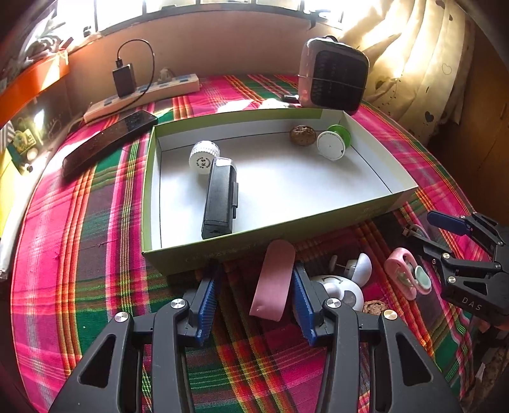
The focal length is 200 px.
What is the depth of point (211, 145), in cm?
16.3
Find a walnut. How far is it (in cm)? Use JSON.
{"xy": [302, 135], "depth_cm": 19.7}
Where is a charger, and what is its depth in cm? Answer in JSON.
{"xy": [124, 81], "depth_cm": 25.1}
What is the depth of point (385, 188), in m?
0.187
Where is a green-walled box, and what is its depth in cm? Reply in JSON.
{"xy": [153, 178], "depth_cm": 14.5}
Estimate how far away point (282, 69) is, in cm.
44.2
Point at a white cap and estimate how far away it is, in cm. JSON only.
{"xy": [204, 156], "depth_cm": 15.9}
